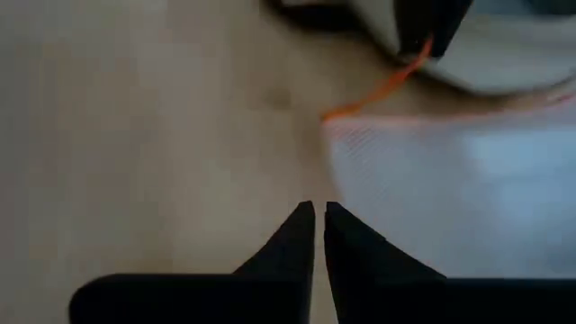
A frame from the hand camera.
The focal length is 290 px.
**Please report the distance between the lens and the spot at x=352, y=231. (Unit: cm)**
about 7.9 cm

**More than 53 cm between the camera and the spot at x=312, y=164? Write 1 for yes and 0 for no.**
0

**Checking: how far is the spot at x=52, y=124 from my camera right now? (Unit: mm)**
about 161 mm

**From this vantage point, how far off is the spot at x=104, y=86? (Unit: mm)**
about 178 mm

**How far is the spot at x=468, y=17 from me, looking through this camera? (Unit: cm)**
about 24.2 cm

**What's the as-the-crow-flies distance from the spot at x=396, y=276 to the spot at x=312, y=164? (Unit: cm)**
about 15.8 cm

